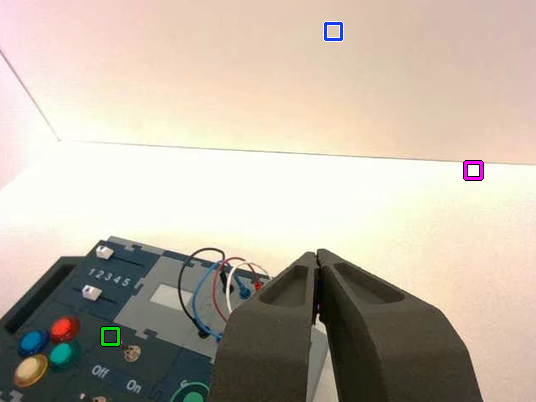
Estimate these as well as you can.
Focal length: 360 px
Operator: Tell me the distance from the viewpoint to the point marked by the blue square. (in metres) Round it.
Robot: 0.55
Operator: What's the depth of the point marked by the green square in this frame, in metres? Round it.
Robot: 0.42
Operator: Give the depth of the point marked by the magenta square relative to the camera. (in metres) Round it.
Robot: 0.61
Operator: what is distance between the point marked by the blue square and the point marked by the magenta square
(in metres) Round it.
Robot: 0.34
